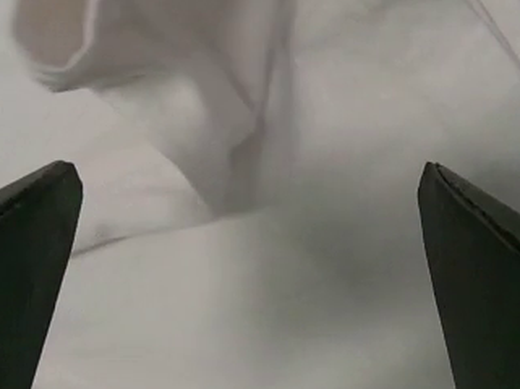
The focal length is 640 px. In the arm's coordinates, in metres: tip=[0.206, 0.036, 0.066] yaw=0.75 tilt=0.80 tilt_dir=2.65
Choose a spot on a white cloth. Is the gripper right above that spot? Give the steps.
White cloth: pixel (313, 2)
Going straight down, the gripper lands at: (316, 136)
Offset right in the picture ≈ -0.002 m
Offset up in the picture ≈ 0.044 m
Picture right, in the arm's axes = (cos(yaw), sin(yaw)) = (cos(0.75), sin(0.75)) = (0.732, 0.682)
Picture up, in the arm's axes = (-sin(yaw), cos(yaw)) = (-0.682, 0.732)
Move = offset right × picture right + offset up × picture up = -0.002 × (0.732, 0.682) + 0.044 × (-0.682, 0.732) = (-0.031, 0.031) m
Target = tip + move = (0.206, 0.036) + (-0.031, 0.031) = (0.175, 0.067) m
Distance to move = √((-0.031)² + 0.031²) = 0.044 m
Lined up (within 0.02 m)? 0.044 ≥ 0.02, so no
